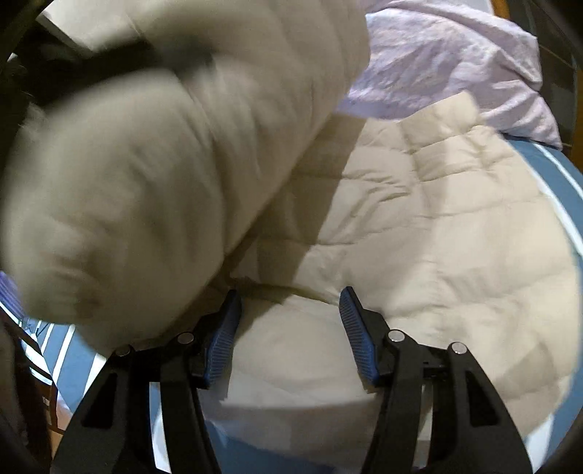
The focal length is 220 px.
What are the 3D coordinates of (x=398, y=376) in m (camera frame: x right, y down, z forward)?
(0.033, 0.043, 0.054)

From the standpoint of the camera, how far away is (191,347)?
0.068m

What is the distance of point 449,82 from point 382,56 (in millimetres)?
120

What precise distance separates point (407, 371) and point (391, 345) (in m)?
0.014

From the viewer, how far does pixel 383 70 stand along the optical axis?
0.883ft

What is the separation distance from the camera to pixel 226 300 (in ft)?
0.333

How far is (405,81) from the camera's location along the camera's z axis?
0.267 meters

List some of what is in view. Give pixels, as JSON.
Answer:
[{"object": "crumpled lilac blanket", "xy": [456, 62]}, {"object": "blue striped bed sheet", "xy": [569, 190]}]

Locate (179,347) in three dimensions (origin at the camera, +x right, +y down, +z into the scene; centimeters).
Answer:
(-4.0, 3.9, 6.7)

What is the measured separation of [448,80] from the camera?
0.753 ft

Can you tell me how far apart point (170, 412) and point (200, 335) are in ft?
0.125

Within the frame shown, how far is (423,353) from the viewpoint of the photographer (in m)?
0.066

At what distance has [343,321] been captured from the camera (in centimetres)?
10.9

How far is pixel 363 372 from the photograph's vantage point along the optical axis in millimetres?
70
